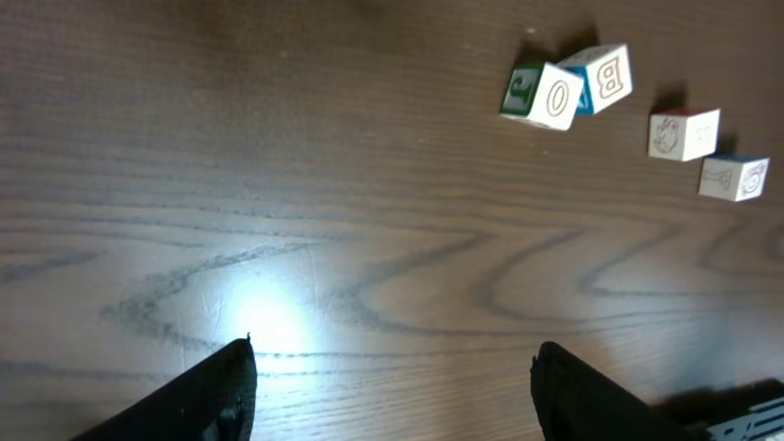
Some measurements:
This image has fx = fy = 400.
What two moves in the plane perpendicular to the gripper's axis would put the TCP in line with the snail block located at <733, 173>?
25.9 centimetres right, then 2.8 centimetres down

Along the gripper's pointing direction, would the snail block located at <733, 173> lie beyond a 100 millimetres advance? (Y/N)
Y

